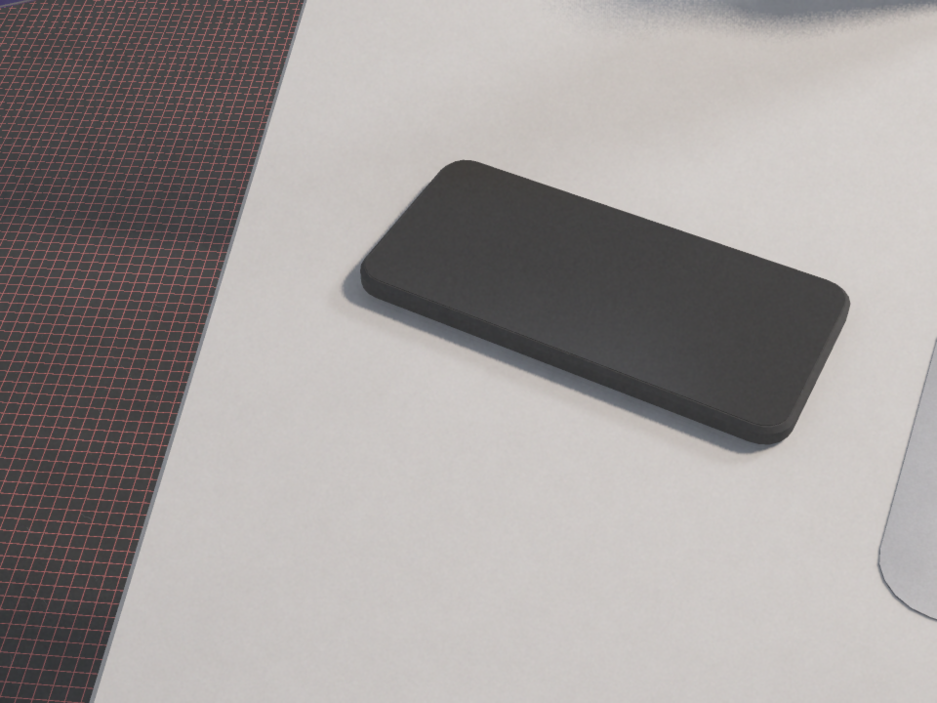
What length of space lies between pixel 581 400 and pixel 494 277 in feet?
0.181

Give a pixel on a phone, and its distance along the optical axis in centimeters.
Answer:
(612, 298), 44.6 centimeters

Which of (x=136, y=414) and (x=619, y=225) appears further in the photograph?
(x=136, y=414)

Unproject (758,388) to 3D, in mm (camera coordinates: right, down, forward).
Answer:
(90, 11, 419)

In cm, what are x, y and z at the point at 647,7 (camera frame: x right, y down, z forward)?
(7.6, -14.7, 57.7)

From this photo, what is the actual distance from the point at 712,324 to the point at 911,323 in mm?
69

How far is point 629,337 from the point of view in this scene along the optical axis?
43.4cm

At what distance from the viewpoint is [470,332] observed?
44.4 cm

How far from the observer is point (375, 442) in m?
0.416

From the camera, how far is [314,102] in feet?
1.750

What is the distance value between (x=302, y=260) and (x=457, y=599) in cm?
14.9

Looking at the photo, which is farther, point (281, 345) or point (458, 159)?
point (458, 159)

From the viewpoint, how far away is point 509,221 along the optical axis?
472mm

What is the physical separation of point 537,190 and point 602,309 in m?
0.063

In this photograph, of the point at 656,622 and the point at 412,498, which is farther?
the point at 412,498

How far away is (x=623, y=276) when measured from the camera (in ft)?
1.486

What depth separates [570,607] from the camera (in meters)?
0.375

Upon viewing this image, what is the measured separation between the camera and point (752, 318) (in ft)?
1.442
